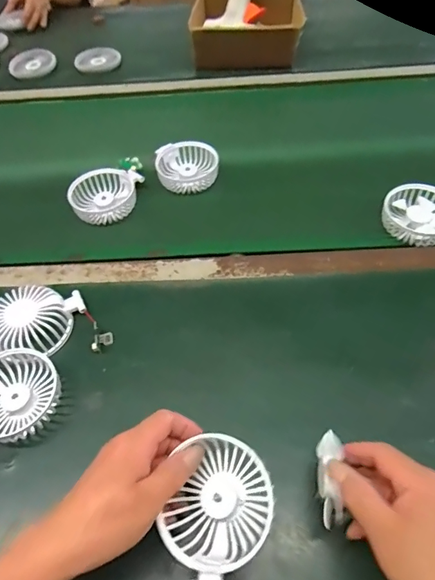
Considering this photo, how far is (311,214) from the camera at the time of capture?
622mm

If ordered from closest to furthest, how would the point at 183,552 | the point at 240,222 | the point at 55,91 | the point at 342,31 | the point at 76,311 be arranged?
the point at 183,552
the point at 76,311
the point at 240,222
the point at 55,91
the point at 342,31

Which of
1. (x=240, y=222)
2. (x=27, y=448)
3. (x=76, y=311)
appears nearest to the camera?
(x=27, y=448)

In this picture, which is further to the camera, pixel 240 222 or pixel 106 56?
pixel 106 56

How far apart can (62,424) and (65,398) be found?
2.5cm

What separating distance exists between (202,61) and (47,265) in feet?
1.722

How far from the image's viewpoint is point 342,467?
0.327 m

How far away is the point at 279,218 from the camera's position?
0.621 meters

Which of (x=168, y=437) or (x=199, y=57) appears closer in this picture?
(x=168, y=437)

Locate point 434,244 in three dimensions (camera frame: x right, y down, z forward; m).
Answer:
(0.272, -0.057, 0.536)

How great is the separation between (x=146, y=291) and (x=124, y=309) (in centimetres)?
3.5

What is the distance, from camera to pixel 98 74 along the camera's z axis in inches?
33.20

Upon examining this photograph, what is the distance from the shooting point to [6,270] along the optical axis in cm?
53.6

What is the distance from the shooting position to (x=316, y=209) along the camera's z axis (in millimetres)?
624

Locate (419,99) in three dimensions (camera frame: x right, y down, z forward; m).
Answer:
(0.364, -0.344, 0.772)

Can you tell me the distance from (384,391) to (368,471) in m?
0.106

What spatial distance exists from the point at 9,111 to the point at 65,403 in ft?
1.969

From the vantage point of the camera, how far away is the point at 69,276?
533 millimetres

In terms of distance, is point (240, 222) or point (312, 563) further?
point (240, 222)

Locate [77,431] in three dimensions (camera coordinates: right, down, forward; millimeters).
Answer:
(-139, 140, 419)

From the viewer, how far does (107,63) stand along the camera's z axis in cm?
84.2

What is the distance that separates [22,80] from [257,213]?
559mm

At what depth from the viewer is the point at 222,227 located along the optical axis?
60.9 cm
